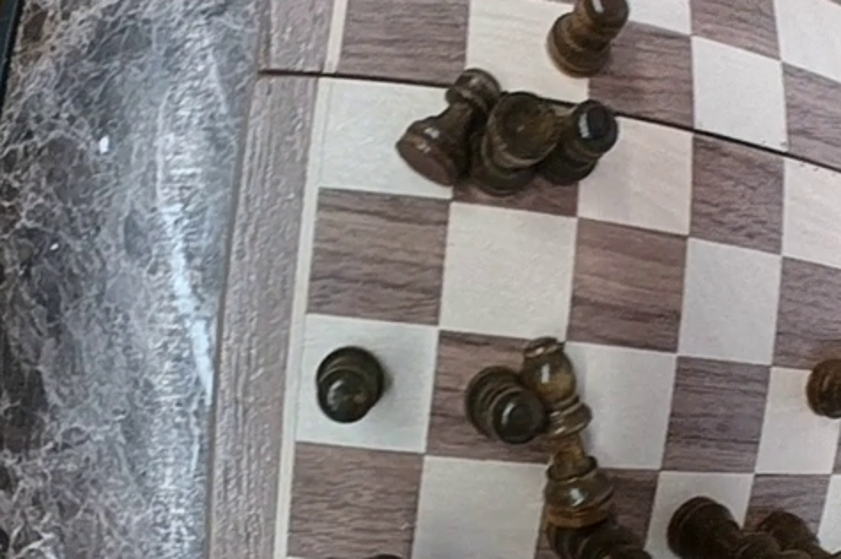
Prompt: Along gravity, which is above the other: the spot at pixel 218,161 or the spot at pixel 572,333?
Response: The spot at pixel 572,333 is higher.

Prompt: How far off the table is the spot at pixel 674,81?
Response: Its height is 2.6 cm.

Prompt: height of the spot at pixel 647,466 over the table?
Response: It's 2.5 cm up.

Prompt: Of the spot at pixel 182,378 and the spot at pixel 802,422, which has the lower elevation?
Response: The spot at pixel 182,378 is lower.

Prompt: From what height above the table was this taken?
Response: It's 16.5 cm up.

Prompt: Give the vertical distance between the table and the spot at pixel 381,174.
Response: Its height is 2.6 cm.

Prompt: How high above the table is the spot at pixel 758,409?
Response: It's 2.6 cm up.

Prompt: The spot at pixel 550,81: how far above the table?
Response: Its height is 2.6 cm.

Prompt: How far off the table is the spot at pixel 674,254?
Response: Its height is 2.6 cm.

